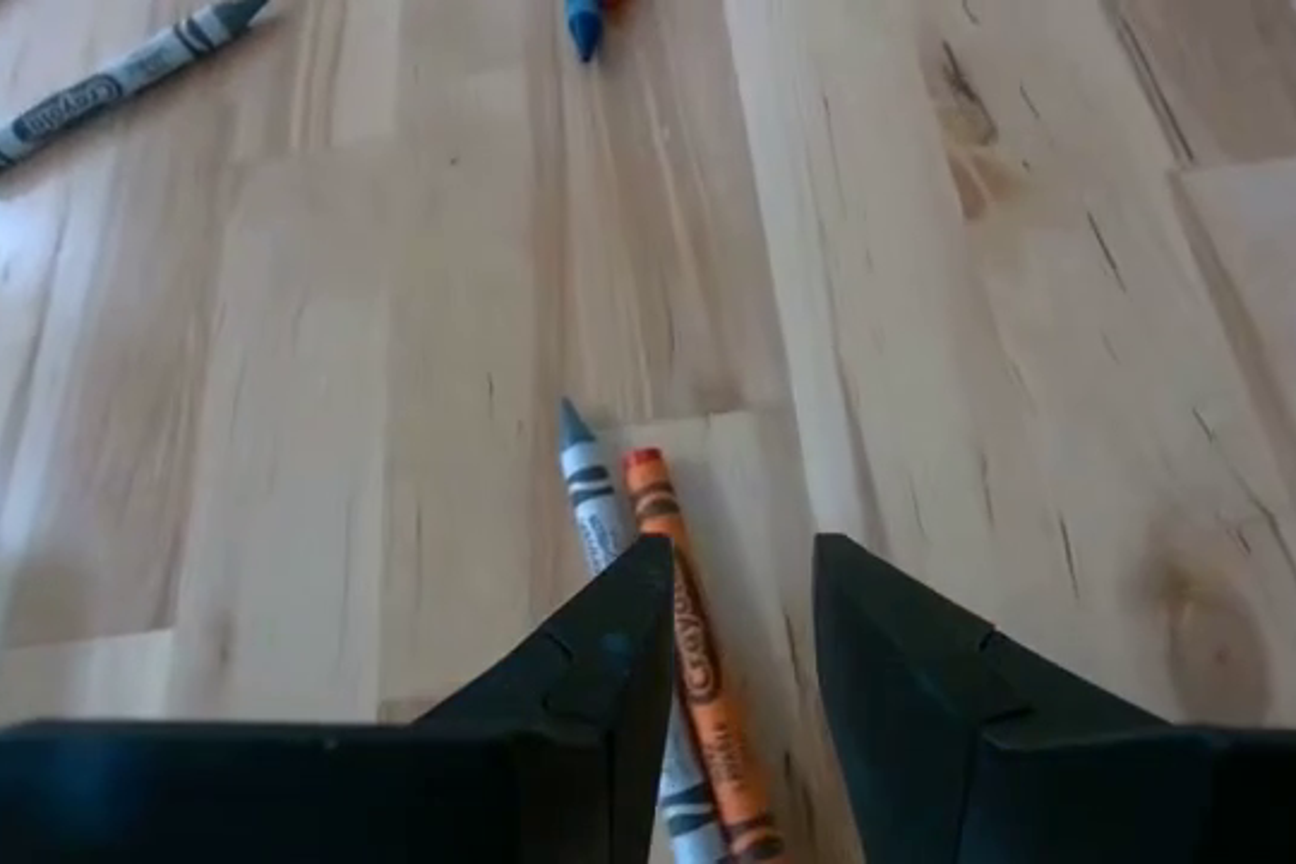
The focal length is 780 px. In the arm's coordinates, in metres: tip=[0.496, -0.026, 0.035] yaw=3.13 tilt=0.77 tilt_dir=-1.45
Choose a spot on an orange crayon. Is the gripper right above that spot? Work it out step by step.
Orange crayon: at (692, 649)
Where the gripper would land: (761, 625)
Offset right in the image ≈ -0.013 m
Offset up in the image ≈ -0.004 m
Image right, in the arm's axes = (cos(yaw), sin(yaw)) = (cos(3.13), sin(3.13)) = (-1.000, 0.012)
Image up, in the arm's axes = (-sin(yaw), cos(yaw)) = (-0.012, -1.000)
Move = offset right * image right + offset up * image up = -0.013 * (-1.000, 0.012) + (-0.004) * (-0.012, -1.000) = (0.013, 0.004) m
Goal = tip + move = (0.496, -0.026) + (0.013, 0.004) = (0.509, -0.022) m
Distance to move = sqrt(0.013^2 + 0.004^2) = 0.014 m
Lined up (within 0.02 m)? 0.014 < 0.02, so yes
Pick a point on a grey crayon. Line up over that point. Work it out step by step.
Grey crayon: at (591, 490)
Where the gripper would land: (761, 625)
Offset right in the image ≈ -0.032 m
Offset up in the image ≈ 0.026 m
Image right, in the arm's axes = (cos(yaw), sin(yaw)) = (cos(3.13), sin(3.13)) = (-1.000, 0.012)
Image up, in the arm's axes = (-sin(yaw), cos(yaw)) = (-0.012, -1.000)
Move = offset right * image right + offset up * image up = -0.032 * (-1.000, 0.012) + 0.026 * (-0.012, -1.000) = (0.032, -0.026) m
Goal = tip + move = (0.496, -0.026) + (0.032, -0.026) = (0.528, -0.052) m
Distance to move = sqrt(0.032^2 + (-0.026)^2) = 0.041 m
Lined up before moving (within 0.02 m)? 0.041 >= 0.02, so no
